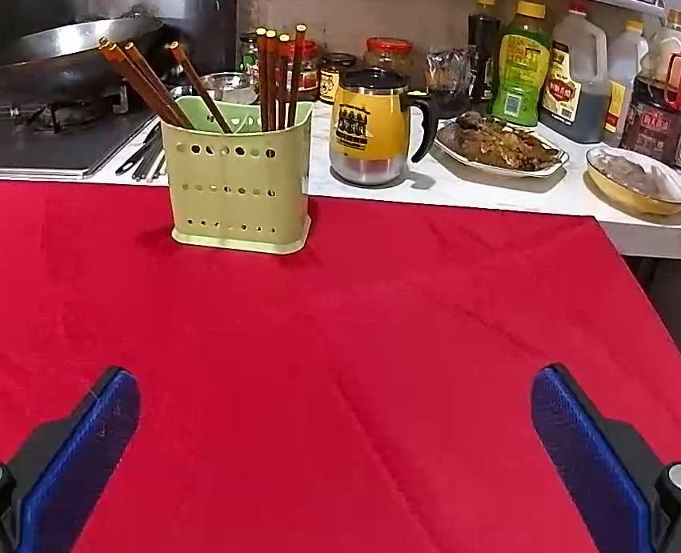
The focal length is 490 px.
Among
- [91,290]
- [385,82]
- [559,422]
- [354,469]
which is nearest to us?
[559,422]

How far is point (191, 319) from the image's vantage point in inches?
16.04

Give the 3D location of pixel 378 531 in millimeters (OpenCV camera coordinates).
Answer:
(24, 156, 271)

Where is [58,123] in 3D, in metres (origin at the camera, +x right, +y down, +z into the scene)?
(-0.479, -0.250, 0.706)

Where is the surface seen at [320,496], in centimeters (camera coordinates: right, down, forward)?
(-1.2, 13.9, 28.8)

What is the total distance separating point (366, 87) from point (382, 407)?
0.376 meters

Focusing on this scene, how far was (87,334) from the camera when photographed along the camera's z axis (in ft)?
1.245

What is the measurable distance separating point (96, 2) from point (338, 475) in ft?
3.259

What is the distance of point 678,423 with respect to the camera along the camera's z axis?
0.325 metres

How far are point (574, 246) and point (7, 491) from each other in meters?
0.573

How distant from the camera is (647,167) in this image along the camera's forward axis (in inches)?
26.21

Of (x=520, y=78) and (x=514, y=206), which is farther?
(x=520, y=78)

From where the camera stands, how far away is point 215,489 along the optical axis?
0.286m

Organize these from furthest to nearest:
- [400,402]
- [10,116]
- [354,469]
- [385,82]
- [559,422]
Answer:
[10,116]
[385,82]
[400,402]
[354,469]
[559,422]

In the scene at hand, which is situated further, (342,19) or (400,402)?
(342,19)

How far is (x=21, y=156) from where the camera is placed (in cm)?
63.4

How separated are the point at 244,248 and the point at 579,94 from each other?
68.0 centimetres

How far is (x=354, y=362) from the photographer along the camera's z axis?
0.383m

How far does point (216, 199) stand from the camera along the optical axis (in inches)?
18.17

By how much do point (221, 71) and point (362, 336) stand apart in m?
0.727

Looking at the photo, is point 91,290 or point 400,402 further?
point 91,290

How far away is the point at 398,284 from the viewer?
0.462 meters

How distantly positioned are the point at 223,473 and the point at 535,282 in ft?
1.129
